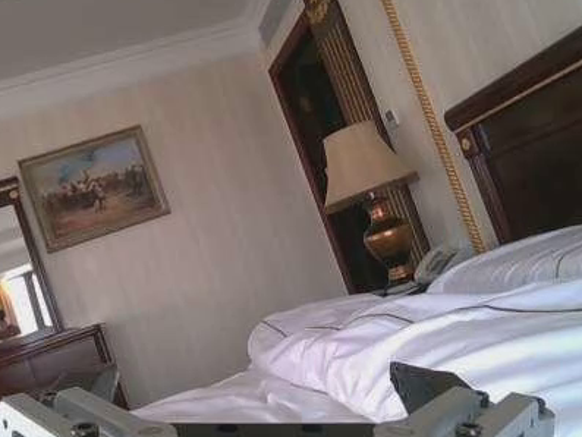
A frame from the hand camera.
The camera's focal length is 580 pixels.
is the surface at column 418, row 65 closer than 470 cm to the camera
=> yep
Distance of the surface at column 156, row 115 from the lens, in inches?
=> Estimated at 143.1 in.
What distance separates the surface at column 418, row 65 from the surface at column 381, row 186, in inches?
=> Estimated: 19.8 in.
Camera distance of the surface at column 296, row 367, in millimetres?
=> 1163 mm from the camera.
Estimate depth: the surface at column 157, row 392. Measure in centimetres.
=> Looks like 337.4 cm.
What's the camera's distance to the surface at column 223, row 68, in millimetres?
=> Approximately 3805 mm.
